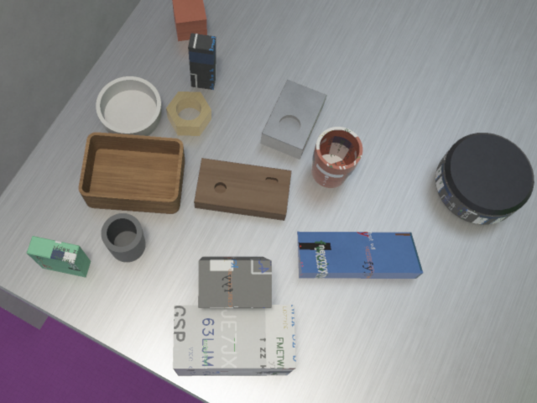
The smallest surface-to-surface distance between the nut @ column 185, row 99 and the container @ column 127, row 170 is 19mm.
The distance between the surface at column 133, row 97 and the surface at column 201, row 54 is 93mm.
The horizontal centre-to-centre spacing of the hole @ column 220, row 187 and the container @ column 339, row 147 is 111mm.
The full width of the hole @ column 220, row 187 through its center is 11mm.
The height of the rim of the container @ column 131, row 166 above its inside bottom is 30mm.
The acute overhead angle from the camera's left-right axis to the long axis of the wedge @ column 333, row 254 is 1 deg.
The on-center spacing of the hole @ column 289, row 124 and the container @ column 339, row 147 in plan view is 56mm.
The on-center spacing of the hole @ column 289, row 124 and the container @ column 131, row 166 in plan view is 157mm.
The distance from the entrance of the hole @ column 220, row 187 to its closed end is 8mm.
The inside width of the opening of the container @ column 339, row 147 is 37mm.
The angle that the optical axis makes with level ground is 69 deg.
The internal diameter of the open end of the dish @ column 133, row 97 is 55mm.
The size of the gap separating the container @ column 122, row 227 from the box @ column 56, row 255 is 18mm.
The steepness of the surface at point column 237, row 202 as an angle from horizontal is 1 deg.
